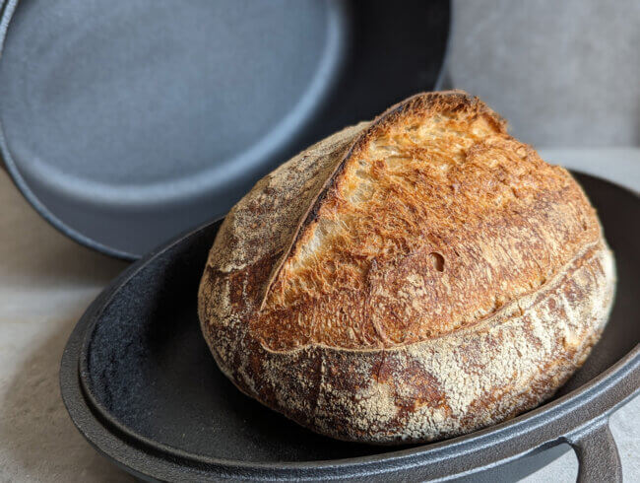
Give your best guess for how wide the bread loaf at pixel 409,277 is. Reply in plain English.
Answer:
Around 165 mm, I'd say.
